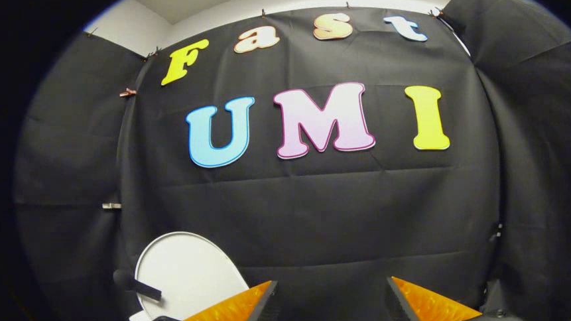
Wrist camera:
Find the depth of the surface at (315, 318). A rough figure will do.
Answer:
about 64 cm
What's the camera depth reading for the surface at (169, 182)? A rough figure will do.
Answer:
about 89 cm
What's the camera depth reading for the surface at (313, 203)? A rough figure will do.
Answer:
about 74 cm
